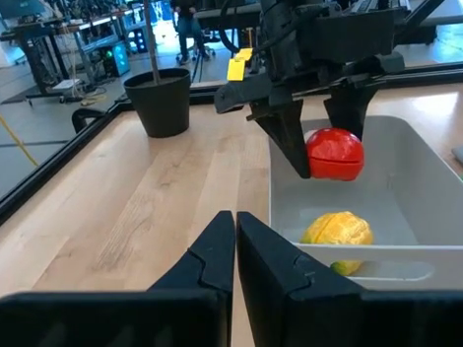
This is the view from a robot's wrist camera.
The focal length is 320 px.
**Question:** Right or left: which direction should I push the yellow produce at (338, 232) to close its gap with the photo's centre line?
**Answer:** left

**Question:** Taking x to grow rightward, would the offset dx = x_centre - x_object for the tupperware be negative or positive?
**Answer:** negative

